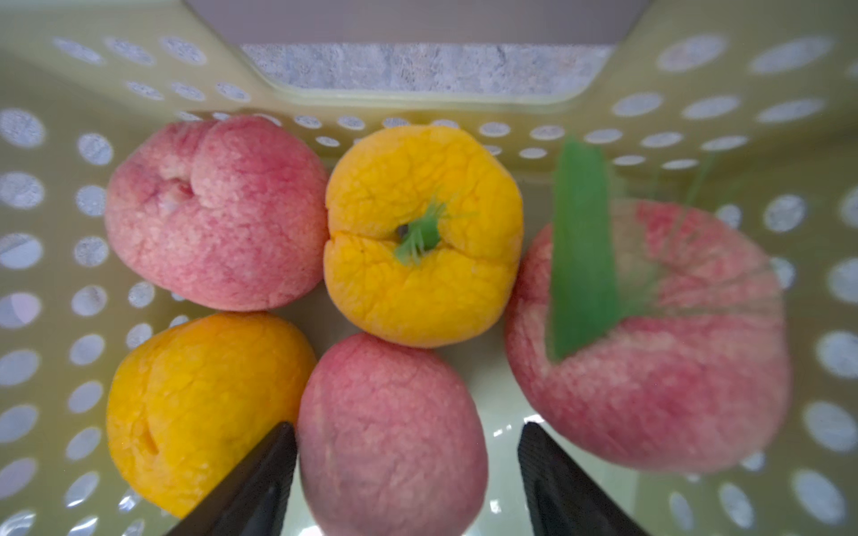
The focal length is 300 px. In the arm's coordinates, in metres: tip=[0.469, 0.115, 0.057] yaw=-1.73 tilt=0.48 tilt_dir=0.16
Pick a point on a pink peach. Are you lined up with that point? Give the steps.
Pink peach: pixel (390, 431)
Spot straight below the gripper: (411, 439)
Gap right in the image: about -0.002 m
Gap up in the image: about 0.014 m
Image right, in the arm's axes = (cos(yaw), sin(yaw)) = (cos(-1.73), sin(-1.73)) = (-0.159, -0.987)
Image up, in the arm's axes = (-sin(yaw), cos(yaw)) = (0.987, -0.159)
Move = gap right * image right + gap up * image up = -0.002 * (-0.159, -0.987) + 0.014 * (0.987, -0.159) = (0.014, 0.000) m
Target = tip + move = (0.469, 0.115) + (0.014, 0.000) = (0.483, 0.115) m
Distance to move = sqrt(0.014^2 + 0.000^2) = 0.014 m
Lined up (within 0.02 m)? 0.014 < 0.02, so yes
